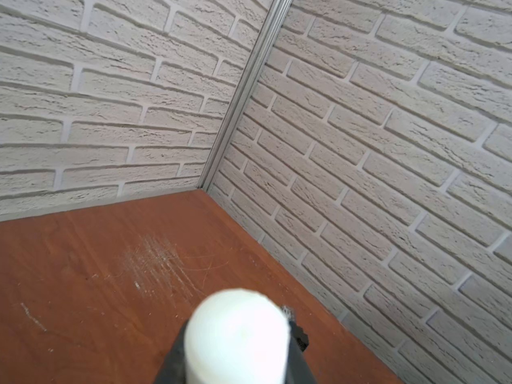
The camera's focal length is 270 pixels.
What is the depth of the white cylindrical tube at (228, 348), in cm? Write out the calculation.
Actual size: about 2.3 cm
Edge pixels: (185, 348), (287, 348)
Apparent size = 287 - 185 = 102 px
Depth = focal length * actual size / apparent size = 270 * 2.3 / 102 = 6.1 cm
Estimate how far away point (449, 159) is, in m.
0.51
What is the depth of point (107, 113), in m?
0.53
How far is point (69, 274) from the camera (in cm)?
42.3
